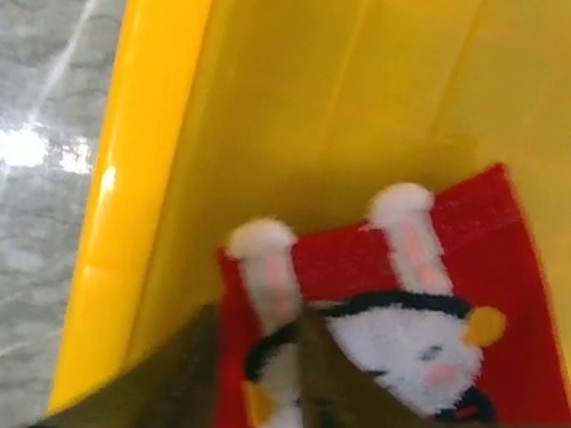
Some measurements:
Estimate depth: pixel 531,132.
6.6 inches or so.
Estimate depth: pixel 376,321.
5.6 inches or so.
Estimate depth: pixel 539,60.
6.3 inches or so.
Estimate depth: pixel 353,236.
5.6 inches or so.
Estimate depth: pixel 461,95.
6.4 inches or so.
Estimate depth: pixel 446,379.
5.7 inches or so.
